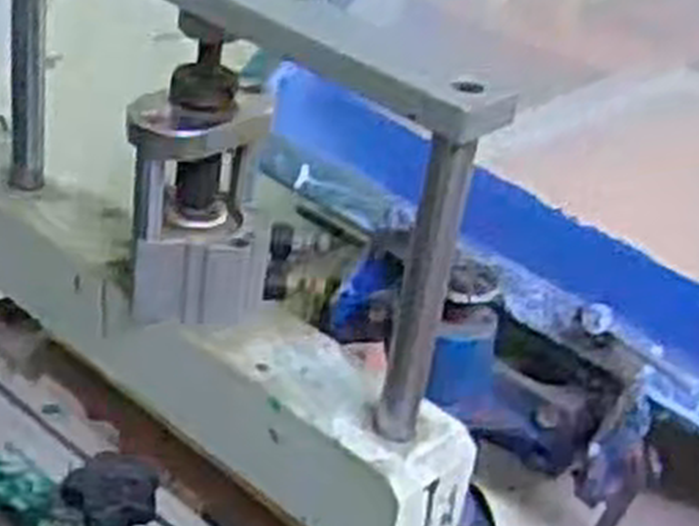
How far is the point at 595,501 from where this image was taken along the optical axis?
109.1 cm

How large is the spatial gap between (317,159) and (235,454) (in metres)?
0.709

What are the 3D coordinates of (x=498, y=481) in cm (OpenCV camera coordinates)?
(13.8, 20.3, 115.8)

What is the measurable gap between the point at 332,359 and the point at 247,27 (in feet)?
0.592

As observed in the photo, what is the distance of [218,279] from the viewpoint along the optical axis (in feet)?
2.127

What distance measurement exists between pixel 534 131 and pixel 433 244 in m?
1.311

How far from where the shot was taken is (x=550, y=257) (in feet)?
4.003

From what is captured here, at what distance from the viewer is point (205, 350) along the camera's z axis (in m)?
0.634

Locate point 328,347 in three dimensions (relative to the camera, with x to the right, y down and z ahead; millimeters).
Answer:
(-11, 45, 654)

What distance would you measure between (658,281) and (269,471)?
0.611 meters

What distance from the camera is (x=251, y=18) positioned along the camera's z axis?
566 millimetres

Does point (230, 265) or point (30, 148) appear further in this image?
point (30, 148)

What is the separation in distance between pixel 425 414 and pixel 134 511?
0.492 feet

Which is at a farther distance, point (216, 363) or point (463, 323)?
point (463, 323)

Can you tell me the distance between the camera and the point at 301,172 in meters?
1.324

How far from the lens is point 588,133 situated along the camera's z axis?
5.822ft

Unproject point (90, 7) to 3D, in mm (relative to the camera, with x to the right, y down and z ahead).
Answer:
(-329, -325, 1545)

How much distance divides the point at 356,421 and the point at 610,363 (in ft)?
1.692

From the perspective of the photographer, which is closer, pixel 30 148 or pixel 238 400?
pixel 238 400

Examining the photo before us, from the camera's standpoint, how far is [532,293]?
44.26 inches

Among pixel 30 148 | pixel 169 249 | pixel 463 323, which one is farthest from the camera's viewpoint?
pixel 463 323

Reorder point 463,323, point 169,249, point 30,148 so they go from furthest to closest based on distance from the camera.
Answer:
point 463,323 → point 30,148 → point 169,249

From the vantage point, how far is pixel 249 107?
63.3cm
